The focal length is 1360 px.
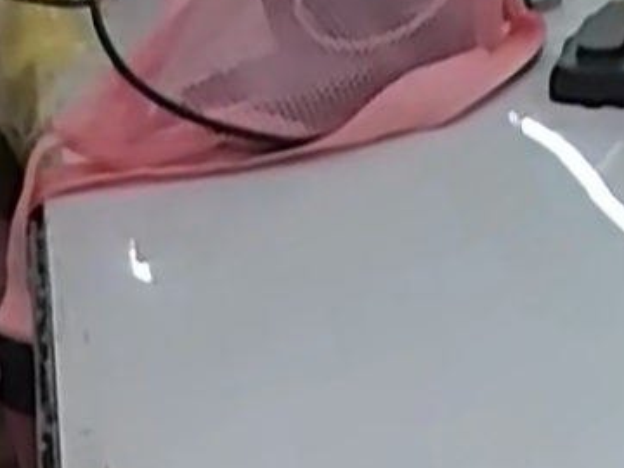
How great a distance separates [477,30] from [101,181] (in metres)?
0.23

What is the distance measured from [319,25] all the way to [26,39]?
0.27 metres

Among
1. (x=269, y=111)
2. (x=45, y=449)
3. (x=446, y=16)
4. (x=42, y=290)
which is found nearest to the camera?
(x=45, y=449)

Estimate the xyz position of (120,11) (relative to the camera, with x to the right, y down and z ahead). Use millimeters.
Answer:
(-124, -145, 904)

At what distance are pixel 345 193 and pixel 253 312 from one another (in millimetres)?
71

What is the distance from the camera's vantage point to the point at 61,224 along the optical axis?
0.64 m

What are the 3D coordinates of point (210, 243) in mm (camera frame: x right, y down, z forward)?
(-47, 5, 646)

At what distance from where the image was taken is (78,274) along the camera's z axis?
63.8cm

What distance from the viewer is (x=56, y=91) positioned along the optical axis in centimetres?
77.2

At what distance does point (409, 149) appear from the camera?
25.77 inches

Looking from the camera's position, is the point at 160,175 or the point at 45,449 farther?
the point at 160,175

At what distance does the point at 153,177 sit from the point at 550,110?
203 millimetres

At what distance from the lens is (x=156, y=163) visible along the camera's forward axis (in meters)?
0.65

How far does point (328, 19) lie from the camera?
27.64 inches

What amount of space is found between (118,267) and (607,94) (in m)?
0.26

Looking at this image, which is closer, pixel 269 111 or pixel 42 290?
pixel 42 290

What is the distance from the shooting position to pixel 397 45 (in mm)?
707

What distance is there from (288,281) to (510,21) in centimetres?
23.6

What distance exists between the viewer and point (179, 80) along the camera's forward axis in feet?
2.27

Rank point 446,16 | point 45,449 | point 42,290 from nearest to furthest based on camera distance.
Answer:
point 45,449 → point 42,290 → point 446,16

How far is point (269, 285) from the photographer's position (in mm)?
627

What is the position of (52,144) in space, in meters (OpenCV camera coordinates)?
(-0.121, -0.042, 0.655)

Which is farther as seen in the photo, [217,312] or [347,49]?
[347,49]
